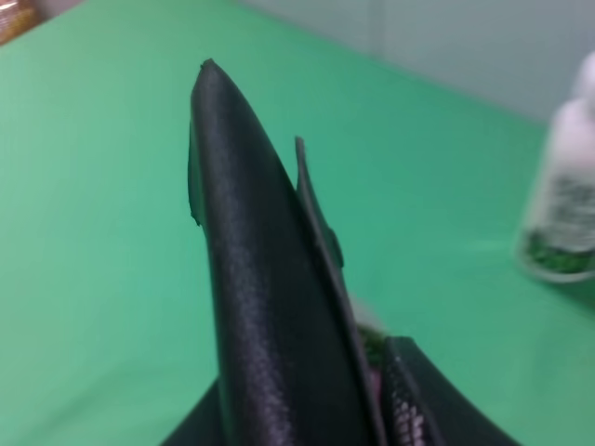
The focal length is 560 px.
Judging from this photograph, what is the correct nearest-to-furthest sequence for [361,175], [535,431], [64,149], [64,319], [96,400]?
[535,431], [96,400], [64,319], [361,175], [64,149]

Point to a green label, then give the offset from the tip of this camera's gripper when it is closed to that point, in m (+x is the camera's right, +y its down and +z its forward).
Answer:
(558, 256), offset (0.146, -0.014, 0.204)

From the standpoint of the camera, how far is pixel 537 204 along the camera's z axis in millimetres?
322

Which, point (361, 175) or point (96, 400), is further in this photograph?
point (361, 175)

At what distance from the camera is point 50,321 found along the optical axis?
371 mm

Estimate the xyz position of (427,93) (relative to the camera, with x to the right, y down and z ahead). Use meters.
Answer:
(0.109, -0.111, 0.467)

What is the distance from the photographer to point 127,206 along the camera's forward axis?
43.2 cm

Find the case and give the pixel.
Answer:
(261, 259)

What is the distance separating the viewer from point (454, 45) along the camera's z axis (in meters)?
0.438

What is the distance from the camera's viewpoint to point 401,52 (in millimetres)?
478

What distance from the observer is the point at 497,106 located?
1.467ft

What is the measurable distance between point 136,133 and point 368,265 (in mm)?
245

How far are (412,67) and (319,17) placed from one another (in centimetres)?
10.4

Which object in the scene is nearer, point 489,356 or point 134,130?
point 489,356

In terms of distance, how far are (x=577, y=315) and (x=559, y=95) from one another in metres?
0.168

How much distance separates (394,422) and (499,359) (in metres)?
0.242

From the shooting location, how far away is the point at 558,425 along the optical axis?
0.289m

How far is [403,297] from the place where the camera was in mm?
345

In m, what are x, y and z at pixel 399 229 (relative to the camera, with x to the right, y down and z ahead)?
(0.070, 0.001, 0.380)
